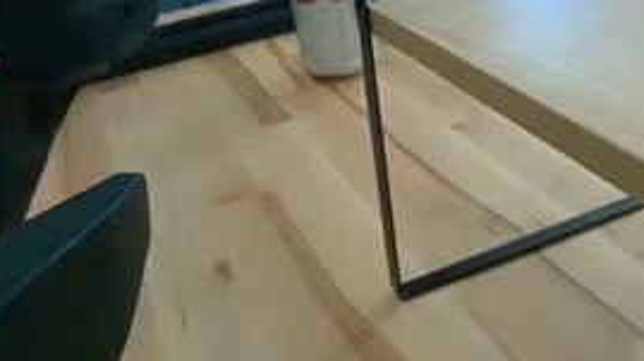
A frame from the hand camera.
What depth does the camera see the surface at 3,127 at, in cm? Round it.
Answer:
Roughly 28 cm.
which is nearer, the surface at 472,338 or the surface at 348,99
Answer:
The surface at 472,338.
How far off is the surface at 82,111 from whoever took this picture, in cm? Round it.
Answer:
Roughly 70 cm.
